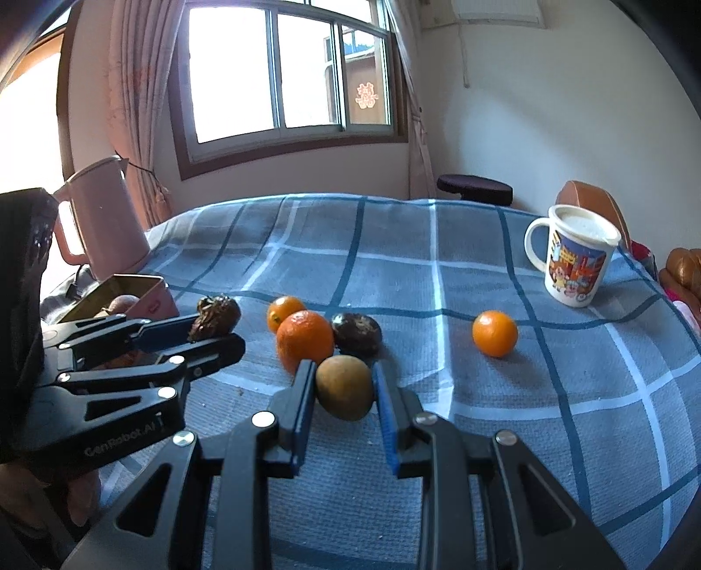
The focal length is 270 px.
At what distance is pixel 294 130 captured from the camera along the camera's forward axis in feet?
4.427

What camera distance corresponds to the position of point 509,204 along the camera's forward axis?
163.6 centimetres

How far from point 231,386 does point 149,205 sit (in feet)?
3.434

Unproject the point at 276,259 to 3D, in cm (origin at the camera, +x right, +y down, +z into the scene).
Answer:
(-8.6, -5.3, 34.0)

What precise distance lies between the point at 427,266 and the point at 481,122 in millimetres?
2347

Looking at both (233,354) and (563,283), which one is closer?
(233,354)

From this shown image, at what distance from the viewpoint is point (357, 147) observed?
1.667 meters

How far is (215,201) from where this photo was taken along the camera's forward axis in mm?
1139

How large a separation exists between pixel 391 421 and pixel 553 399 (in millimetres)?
164

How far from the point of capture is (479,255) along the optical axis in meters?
0.312

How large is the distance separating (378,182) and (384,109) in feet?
2.381

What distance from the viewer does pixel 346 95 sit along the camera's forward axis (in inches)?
58.12

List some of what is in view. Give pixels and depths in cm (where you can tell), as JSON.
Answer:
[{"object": "large orange", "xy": [305, 341], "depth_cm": 17.4}, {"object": "cartoon-printed mug", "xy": [575, 257]}, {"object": "smaller orange", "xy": [285, 310]}, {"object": "curtain", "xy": [132, 110]}, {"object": "wrinkled fruit", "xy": [218, 317], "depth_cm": 14.4}, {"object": "pink kettle", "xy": [107, 215]}]

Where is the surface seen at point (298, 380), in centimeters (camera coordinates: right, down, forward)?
(-1.7, 3.1, 10.0)

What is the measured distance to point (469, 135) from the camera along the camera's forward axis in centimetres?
187.5

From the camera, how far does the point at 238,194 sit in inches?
47.84

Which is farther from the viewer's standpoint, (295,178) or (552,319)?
(295,178)

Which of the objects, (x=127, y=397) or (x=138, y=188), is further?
(x=138, y=188)
